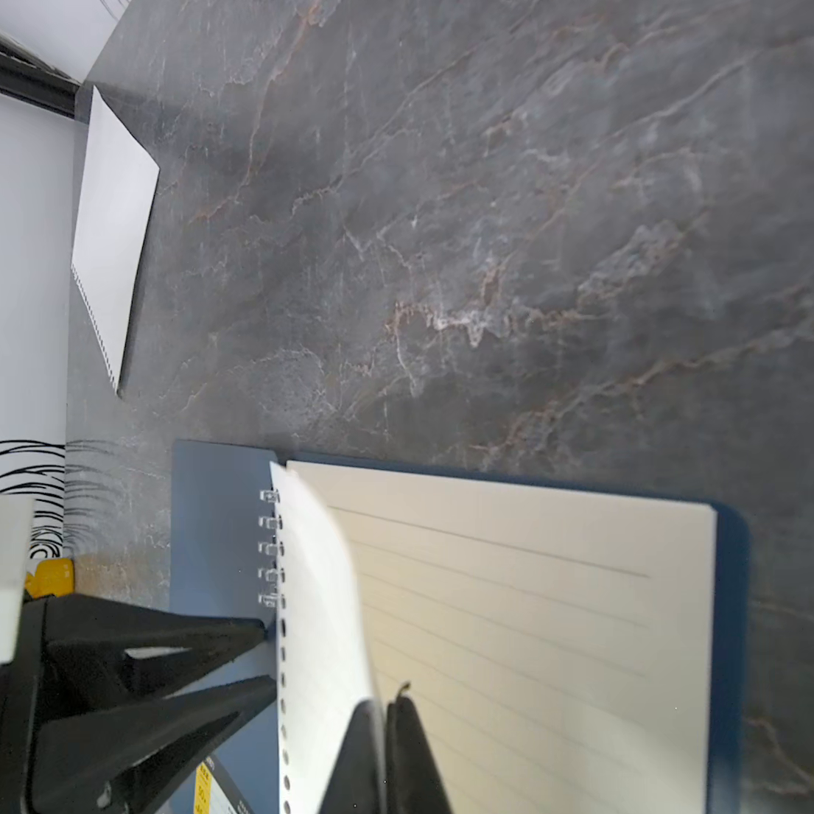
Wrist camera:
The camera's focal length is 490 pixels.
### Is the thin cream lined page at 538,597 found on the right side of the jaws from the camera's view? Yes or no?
Yes

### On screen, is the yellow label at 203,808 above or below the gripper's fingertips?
Below

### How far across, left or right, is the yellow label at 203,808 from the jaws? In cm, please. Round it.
Left 10 cm

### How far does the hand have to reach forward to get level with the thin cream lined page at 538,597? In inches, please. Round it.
About 1 in

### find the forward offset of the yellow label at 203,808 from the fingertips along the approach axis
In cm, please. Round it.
About 9 cm

